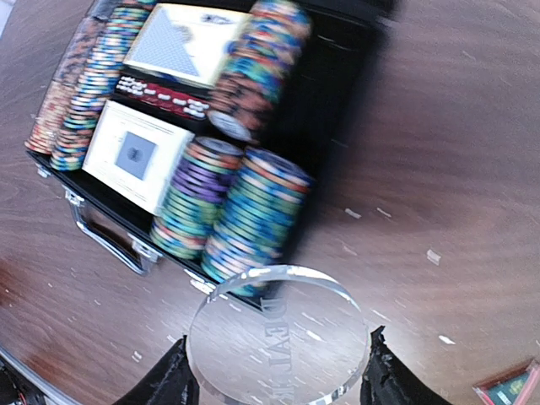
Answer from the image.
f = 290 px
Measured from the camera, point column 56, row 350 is 25.3 centimeters away.
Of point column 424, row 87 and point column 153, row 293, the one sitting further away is point column 153, row 293.
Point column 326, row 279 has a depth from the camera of 8.3 centimeters.
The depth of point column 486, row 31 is 16.7 centimeters.
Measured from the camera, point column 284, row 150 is 19.3 centimeters away.
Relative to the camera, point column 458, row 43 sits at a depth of 17.3 centimeters.
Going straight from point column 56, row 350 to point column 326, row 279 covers 37.5 centimeters.
